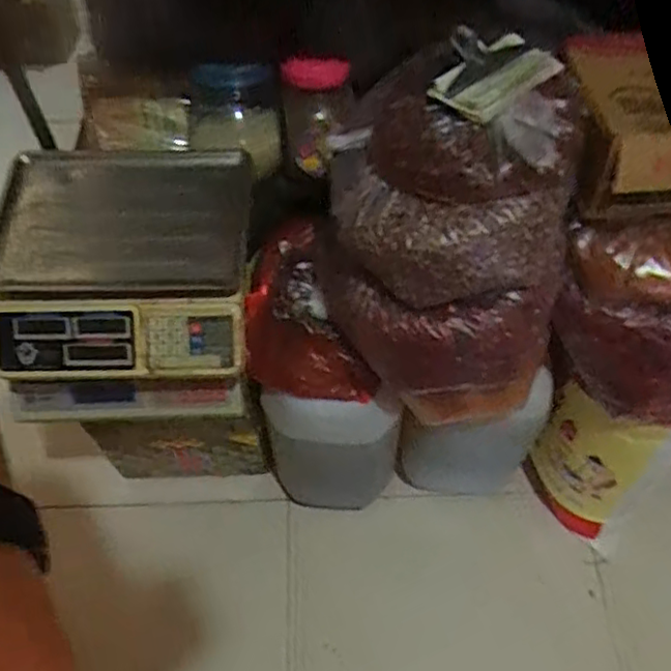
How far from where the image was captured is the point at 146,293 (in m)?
0.851

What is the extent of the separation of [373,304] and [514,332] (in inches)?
7.29

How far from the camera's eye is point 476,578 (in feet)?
4.450

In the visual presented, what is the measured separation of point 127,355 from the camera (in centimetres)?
85.1

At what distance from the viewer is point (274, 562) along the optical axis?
1364 millimetres

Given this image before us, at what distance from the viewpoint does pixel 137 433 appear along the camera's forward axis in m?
1.193

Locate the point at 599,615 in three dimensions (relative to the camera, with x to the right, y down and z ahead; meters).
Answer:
(0.513, 0.545, 1.295)

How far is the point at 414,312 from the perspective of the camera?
84.4 cm

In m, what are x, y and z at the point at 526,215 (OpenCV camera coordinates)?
(0.225, -0.141, 0.785)

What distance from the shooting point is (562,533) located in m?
1.343

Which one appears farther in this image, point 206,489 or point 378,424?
point 206,489

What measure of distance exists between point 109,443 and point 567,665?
0.979 m

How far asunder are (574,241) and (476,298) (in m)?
0.189

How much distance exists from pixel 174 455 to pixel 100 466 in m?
0.164

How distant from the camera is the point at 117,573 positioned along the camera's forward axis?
135.0cm

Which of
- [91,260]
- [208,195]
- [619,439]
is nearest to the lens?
[91,260]

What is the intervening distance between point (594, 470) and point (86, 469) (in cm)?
95.4

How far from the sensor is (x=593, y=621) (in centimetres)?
129.4

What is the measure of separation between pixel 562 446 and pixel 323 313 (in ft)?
1.642

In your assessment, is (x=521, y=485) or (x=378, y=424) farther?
(x=521, y=485)

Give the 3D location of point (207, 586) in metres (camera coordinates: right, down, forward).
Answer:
(-0.261, 0.513, 1.360)

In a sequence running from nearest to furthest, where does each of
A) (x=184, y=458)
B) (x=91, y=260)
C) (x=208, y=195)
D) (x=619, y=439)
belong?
(x=91, y=260) → (x=208, y=195) → (x=619, y=439) → (x=184, y=458)

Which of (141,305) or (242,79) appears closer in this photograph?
(141,305)
